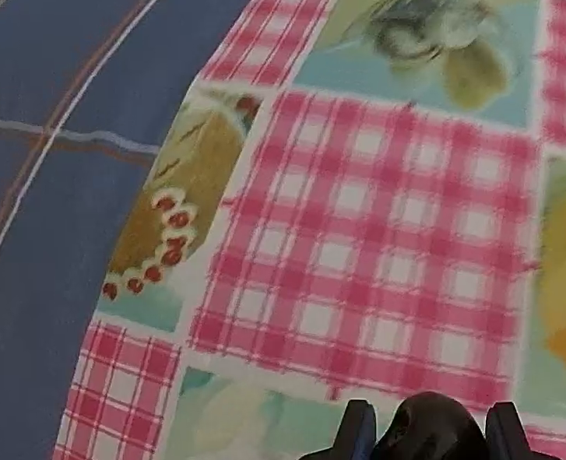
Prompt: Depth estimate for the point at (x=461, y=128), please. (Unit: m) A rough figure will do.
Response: 0.20 m

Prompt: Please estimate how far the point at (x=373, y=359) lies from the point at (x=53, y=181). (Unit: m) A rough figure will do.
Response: 0.18 m

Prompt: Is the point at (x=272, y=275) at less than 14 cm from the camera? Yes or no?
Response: No

